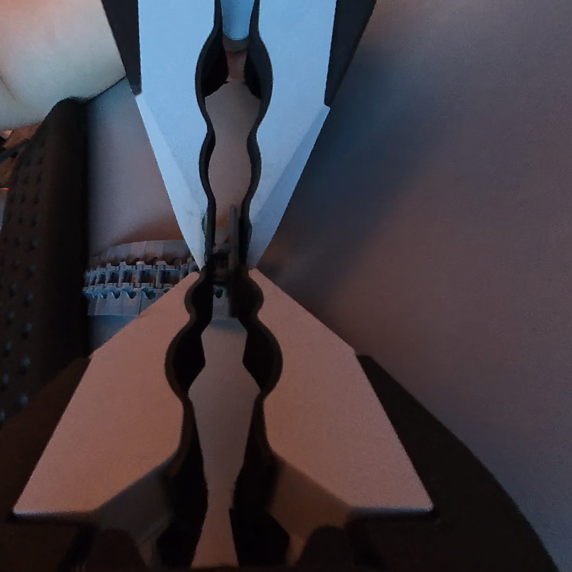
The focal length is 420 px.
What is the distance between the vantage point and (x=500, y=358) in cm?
12.5

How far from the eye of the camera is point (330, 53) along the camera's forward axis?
144mm

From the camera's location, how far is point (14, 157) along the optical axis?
8.220ft

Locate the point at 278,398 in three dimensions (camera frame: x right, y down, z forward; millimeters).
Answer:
(-2, 23, 83)

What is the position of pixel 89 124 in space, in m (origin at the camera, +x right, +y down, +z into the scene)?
(-0.167, -0.133, 0.338)

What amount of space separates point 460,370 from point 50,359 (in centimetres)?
18.6

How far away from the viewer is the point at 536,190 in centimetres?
13.9

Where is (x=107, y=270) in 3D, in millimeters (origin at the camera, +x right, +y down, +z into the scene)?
(-97, -8, 213)

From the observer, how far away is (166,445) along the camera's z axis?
7.0 cm

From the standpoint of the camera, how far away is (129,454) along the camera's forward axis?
68 mm

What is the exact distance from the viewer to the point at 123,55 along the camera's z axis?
0.443ft

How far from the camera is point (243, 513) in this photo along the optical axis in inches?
5.57

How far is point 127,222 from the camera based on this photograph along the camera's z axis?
9.92 inches
